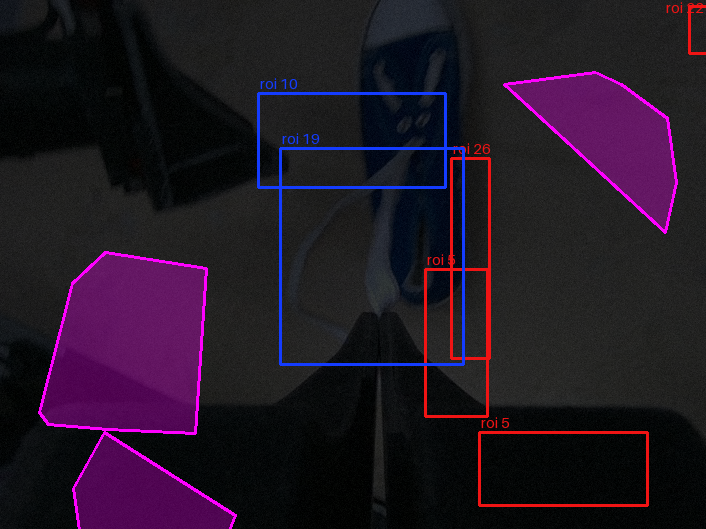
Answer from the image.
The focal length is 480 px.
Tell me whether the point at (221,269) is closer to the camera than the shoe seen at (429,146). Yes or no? no
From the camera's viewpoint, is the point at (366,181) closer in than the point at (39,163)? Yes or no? yes
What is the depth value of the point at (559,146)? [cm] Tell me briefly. Estimated at 35.1 cm.
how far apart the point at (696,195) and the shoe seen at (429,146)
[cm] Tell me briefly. About 18.8 cm apart.
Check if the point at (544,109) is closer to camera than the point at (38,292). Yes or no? yes
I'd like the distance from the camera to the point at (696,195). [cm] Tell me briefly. The depth is 31.5 cm.
